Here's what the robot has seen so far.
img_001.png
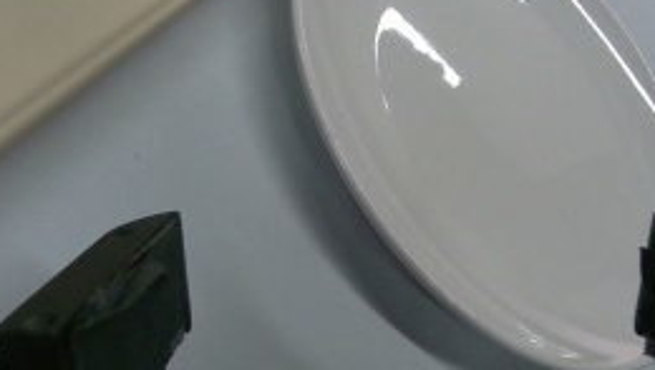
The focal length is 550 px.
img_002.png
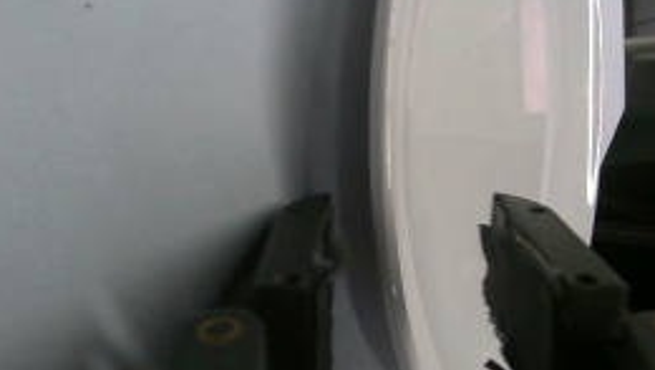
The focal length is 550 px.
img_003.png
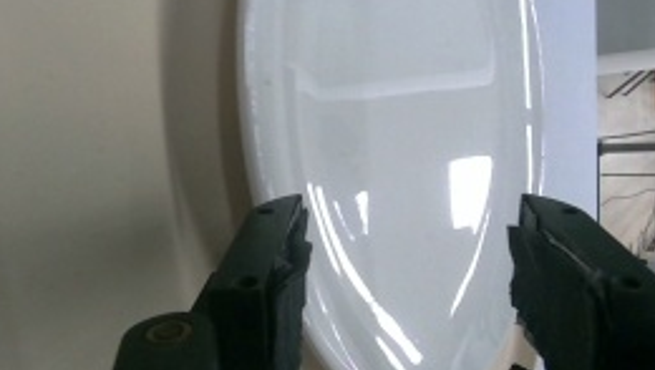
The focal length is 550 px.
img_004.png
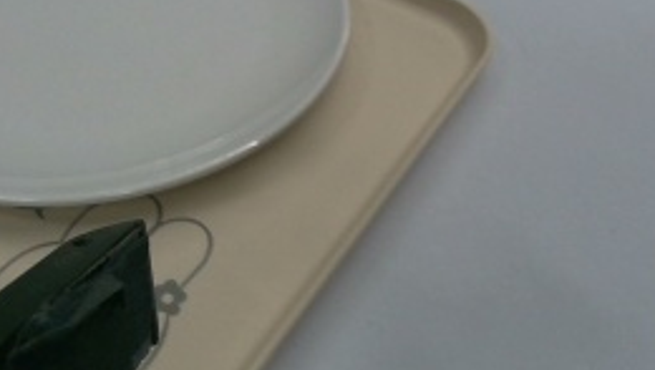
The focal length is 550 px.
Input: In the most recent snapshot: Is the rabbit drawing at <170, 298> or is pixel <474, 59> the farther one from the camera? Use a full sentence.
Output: Of the two, the rabbit drawing at <170, 298> and pixel <474, 59>, the farther is pixel <474, 59>.
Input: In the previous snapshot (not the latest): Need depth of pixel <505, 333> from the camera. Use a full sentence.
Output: The camera sees pixel <505, 333> at a depth of 22.6 cm.
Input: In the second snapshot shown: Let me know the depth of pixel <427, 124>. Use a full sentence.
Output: Pixel <427, 124> lies at roughly 13.1 cm from the camera.
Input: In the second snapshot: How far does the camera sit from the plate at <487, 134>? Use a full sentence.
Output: Looking through the camera, the plate at <487, 134> is about 17.5 cm away.
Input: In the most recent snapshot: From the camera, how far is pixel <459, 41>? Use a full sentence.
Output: Pixel <459, 41> is at a depth of 26.1 cm.
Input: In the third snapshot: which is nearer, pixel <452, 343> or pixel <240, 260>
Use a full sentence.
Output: From the camera's viewpoint, the closer of pixel <452, 343> and pixel <240, 260> is pixel <240, 260>.
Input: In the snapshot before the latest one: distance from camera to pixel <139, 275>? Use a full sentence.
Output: The camera is separated from pixel <139, 275> by 11.1 cm.
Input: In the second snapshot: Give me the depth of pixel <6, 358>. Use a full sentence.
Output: Along the camera's viewing axis, pixel <6, 358> is 6.5 cm out.
